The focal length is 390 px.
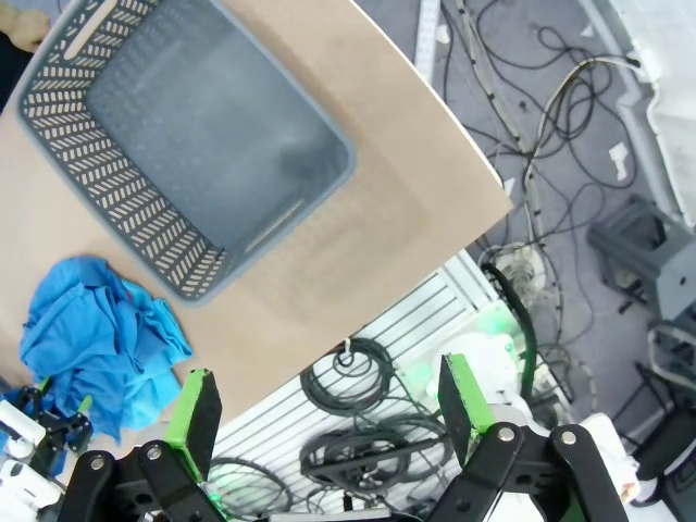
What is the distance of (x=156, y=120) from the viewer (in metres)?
0.40

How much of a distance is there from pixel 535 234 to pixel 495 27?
0.77 m

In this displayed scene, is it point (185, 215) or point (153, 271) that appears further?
point (185, 215)

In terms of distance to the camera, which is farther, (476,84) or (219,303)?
(476,84)

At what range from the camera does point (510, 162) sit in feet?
4.17

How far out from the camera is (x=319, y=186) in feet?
1.17

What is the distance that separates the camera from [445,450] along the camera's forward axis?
0.81 m

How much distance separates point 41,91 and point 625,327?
2156 mm

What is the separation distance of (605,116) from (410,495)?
1.45 meters

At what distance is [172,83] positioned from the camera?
0.38 meters

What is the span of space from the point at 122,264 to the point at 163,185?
0.437ft

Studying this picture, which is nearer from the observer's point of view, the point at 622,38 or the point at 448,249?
the point at 448,249

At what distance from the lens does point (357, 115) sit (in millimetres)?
409

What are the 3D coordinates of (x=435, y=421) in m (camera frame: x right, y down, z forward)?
(0.181, 0.311, 0.769)

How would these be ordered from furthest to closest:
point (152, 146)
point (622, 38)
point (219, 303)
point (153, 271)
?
1. point (622, 38)
2. point (219, 303)
3. point (152, 146)
4. point (153, 271)

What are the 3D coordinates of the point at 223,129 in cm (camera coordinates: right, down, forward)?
(-14.0, -15.9, 40.9)

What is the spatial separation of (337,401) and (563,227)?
3.744ft

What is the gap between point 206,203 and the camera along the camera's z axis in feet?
1.45

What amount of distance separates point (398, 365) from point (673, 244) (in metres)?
1.15

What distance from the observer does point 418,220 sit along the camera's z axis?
45.7 centimetres

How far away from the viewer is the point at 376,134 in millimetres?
417

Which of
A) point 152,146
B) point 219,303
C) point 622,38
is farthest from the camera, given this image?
point 622,38

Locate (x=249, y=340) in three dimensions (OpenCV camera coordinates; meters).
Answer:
(-0.135, 0.094, 0.523)
